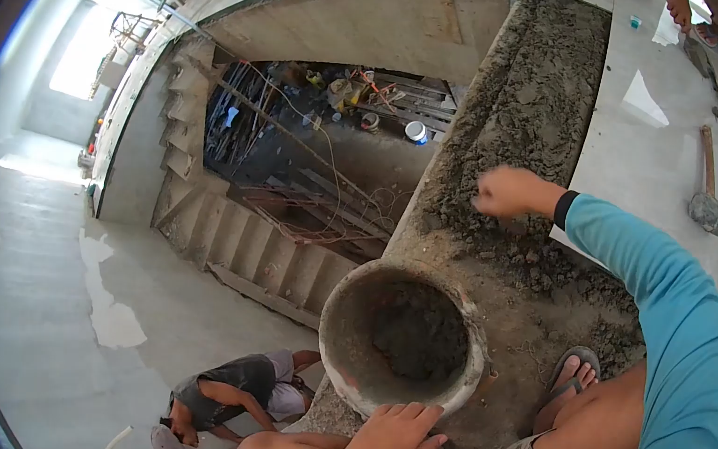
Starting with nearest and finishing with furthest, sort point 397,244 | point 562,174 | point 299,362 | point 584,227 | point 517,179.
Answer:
1. point 584,227
2. point 517,179
3. point 562,174
4. point 397,244
5. point 299,362

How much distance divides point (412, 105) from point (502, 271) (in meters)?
3.983

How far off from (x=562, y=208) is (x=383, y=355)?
0.456 m

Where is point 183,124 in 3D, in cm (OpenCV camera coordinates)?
(-185.3, -108.2, 246.3)

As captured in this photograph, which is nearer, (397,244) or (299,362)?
(397,244)

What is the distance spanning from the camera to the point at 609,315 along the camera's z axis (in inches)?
15.98

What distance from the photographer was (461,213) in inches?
23.17

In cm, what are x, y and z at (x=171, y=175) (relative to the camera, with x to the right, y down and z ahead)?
(-211.6, -60.7, 270.9)

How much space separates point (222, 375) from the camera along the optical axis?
1.185m

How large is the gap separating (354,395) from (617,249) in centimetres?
46.4

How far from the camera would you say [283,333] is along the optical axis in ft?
8.147

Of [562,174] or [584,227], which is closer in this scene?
[584,227]

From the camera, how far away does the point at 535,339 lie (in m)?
0.477

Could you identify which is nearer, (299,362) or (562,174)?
(562,174)

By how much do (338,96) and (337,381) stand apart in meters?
4.458

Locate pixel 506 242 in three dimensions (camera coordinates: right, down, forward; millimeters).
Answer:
(304, 33, 541)

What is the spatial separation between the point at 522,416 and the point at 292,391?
4.000 ft

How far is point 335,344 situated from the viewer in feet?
1.633

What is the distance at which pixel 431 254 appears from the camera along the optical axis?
61.9 centimetres

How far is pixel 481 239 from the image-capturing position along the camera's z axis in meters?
0.568

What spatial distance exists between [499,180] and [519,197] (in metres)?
0.048

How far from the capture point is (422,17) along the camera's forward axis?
1018 mm

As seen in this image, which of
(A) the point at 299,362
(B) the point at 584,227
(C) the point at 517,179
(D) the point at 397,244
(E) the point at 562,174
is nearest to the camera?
(B) the point at 584,227
